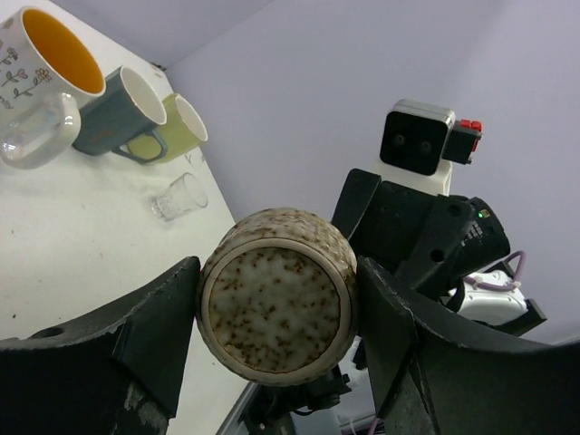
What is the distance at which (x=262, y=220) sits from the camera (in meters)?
0.14

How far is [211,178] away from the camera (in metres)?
0.86

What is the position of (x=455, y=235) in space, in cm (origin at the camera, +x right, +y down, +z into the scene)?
(9.1, 0.8, 20.0)

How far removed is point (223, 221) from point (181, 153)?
0.786ft

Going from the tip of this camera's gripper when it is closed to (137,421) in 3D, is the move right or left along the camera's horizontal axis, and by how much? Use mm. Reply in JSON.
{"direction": "left", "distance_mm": 32}

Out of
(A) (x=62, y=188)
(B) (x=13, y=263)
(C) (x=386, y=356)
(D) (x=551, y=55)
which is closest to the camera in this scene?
(C) (x=386, y=356)

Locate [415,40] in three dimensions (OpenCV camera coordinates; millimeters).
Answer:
(279, -418, 814)

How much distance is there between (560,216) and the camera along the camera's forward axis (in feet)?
2.52

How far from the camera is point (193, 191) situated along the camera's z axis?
0.57 metres

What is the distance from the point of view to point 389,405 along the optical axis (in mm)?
88

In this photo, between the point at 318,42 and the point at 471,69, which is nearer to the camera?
the point at 471,69

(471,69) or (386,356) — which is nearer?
(386,356)

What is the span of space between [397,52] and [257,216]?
2.702 ft

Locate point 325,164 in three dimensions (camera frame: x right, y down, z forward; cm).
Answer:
(7.4, -13.8, 87.3)

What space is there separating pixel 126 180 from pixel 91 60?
201 mm

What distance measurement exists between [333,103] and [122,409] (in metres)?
0.86

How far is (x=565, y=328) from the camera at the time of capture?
779 mm

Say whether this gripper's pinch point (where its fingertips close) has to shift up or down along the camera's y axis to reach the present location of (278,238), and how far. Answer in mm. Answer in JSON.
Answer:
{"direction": "up", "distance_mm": 18}

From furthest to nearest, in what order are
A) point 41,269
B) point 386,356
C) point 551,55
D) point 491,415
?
point 551,55
point 41,269
point 386,356
point 491,415

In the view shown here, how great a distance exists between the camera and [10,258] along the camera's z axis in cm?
31.4

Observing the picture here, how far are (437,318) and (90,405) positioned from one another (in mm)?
75

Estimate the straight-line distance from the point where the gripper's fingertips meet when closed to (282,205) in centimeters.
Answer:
75.3

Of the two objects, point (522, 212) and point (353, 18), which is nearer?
point (522, 212)

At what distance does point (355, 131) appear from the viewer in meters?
0.86

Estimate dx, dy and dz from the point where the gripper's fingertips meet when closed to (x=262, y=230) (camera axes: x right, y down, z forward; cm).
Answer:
(-0.4, -2.1, -1.9)

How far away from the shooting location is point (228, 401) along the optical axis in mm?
513

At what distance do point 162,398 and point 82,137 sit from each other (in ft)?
1.46
